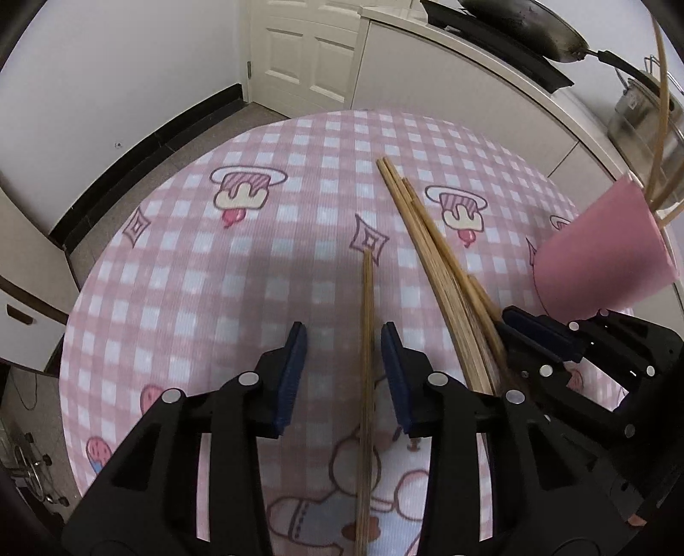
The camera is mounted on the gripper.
the white counter at (470, 72) distance to camera - 279 mm
additional distance the white door at (308, 51) beyond the single chopstick at (367, 350) - 744 mm
Distance (the pink checked tablecloth at (179, 239), the single chopstick at (367, 350)) - 124 mm
estimated 3D distance, the white door at (308, 51) to the spot at pixel (256, 395) - 1255 mm
the spot at pixel (346, 351)-the spot at pixel (423, 249) closer to camera - The spot at pixel (346, 351)
